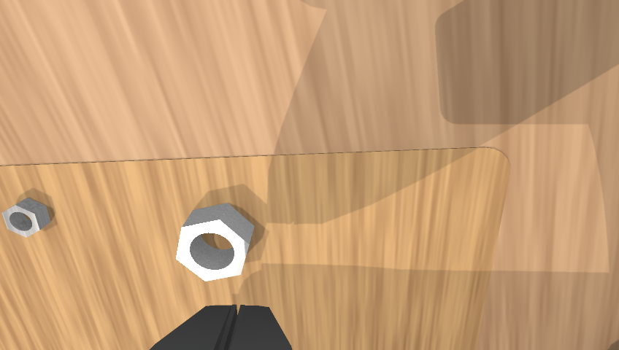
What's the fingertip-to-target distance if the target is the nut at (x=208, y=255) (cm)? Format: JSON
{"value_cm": 2.3}
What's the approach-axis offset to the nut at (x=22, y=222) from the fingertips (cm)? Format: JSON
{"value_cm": 2.1}
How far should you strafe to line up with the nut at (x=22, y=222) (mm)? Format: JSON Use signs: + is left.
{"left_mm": 69}
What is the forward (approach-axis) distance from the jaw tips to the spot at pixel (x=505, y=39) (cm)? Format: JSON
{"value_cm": 2.1}
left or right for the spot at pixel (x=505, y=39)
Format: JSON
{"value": "right"}
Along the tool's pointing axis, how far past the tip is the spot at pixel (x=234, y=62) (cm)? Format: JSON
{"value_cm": 2.2}
